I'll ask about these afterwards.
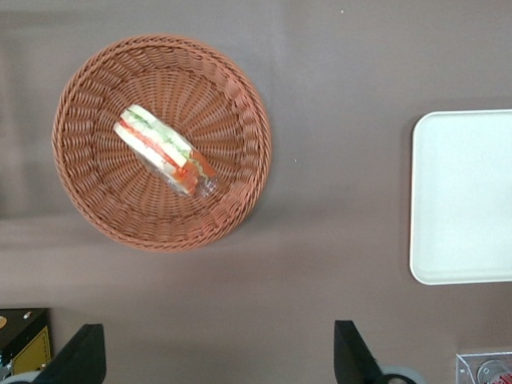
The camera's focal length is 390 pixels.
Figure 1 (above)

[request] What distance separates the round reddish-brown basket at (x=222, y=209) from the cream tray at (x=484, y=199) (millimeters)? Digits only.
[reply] 398
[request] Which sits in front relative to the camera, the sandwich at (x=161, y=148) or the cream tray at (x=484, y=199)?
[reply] sandwich
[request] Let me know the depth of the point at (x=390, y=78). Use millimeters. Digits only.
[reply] 569
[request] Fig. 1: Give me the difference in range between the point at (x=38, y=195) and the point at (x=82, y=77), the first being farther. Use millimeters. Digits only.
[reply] 79
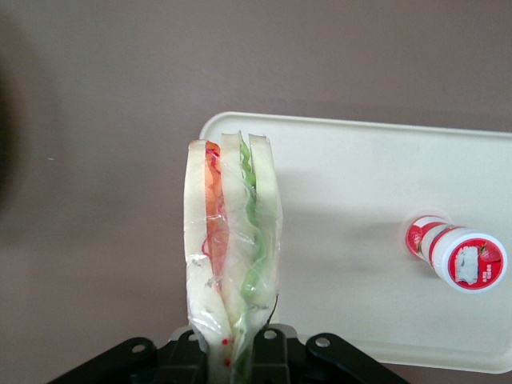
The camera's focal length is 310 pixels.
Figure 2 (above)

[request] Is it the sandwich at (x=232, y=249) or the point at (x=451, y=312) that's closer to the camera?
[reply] sandwich at (x=232, y=249)
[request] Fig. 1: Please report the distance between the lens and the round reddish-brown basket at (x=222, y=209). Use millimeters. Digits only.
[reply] 563
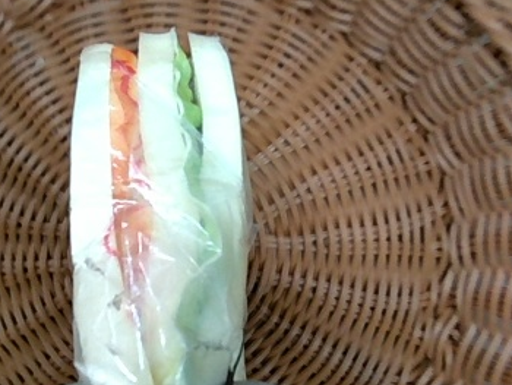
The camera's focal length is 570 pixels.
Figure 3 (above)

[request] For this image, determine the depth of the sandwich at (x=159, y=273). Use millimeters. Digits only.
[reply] 128
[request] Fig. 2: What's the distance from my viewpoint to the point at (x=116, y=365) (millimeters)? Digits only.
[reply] 97
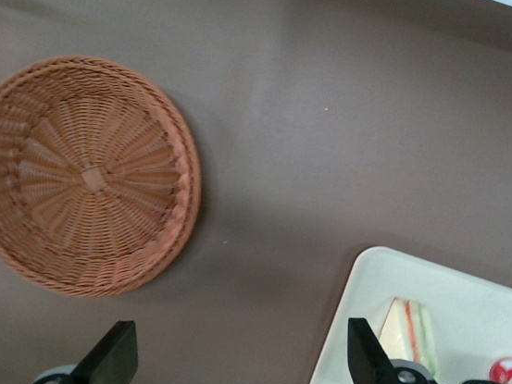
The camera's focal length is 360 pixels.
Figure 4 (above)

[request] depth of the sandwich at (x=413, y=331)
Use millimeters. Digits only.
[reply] 479
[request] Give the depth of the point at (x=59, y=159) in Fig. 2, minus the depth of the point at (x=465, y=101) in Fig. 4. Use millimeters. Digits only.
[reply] -109
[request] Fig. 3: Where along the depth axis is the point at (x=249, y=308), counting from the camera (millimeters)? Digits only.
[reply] 235
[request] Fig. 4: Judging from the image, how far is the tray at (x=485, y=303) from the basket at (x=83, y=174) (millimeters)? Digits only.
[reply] 568
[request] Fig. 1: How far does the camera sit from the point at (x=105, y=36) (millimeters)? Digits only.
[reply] 549
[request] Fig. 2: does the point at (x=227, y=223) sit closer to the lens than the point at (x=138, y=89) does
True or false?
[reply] true
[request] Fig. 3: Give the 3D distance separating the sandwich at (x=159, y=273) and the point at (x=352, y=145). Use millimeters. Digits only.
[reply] 125
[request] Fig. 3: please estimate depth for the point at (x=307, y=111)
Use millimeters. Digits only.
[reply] 229
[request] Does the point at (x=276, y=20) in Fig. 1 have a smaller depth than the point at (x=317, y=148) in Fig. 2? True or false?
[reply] false
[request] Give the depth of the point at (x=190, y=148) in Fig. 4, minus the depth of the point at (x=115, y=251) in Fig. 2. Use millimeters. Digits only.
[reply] 72
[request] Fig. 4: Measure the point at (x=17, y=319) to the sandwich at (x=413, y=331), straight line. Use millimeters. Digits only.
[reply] 558
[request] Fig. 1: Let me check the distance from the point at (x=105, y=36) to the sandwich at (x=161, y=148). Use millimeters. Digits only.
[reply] 215
